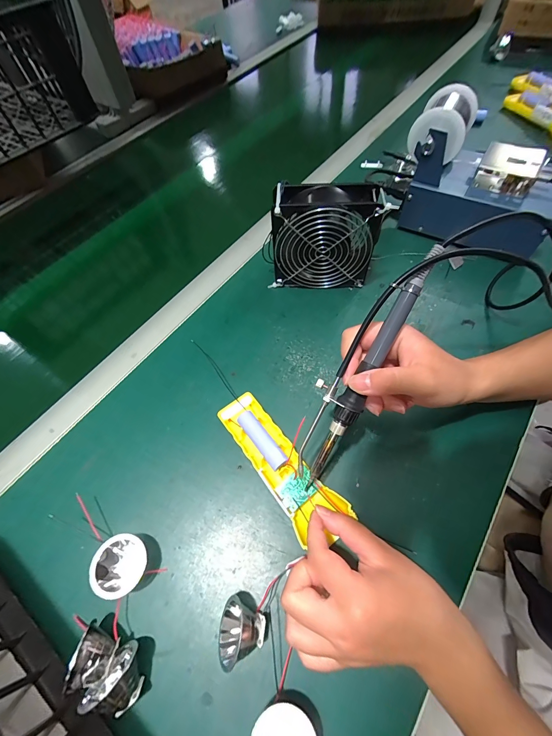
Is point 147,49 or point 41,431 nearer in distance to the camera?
point 41,431

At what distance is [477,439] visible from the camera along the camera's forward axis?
312mm

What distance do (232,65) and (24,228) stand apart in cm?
66.0

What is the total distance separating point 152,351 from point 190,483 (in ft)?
0.566

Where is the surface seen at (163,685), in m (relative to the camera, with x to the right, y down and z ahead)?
(-0.088, 0.248, 0.242)

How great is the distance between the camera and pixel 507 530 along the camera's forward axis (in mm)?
335

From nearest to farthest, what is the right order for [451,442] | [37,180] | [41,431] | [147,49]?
[451,442] → [41,431] → [37,180] → [147,49]

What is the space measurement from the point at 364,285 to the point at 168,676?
1.476 feet

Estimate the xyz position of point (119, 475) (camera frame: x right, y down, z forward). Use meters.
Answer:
(-0.163, 0.112, 0.321)

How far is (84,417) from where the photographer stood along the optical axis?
0.352 meters

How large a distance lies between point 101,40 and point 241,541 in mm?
832

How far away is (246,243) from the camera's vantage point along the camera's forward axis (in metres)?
0.474

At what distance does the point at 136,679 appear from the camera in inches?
9.16

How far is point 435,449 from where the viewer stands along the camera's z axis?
313mm

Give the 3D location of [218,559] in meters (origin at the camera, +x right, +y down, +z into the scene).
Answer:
(-0.052, 0.174, 0.280)

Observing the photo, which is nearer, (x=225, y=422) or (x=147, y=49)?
(x=225, y=422)

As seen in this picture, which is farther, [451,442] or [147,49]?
[147,49]

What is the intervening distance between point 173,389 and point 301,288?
0.217 meters

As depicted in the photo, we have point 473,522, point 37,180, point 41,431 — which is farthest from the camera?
point 37,180

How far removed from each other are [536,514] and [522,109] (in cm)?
70.4

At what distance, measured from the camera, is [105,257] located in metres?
0.660

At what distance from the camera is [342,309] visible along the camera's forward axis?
408 millimetres

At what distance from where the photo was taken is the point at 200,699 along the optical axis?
238mm
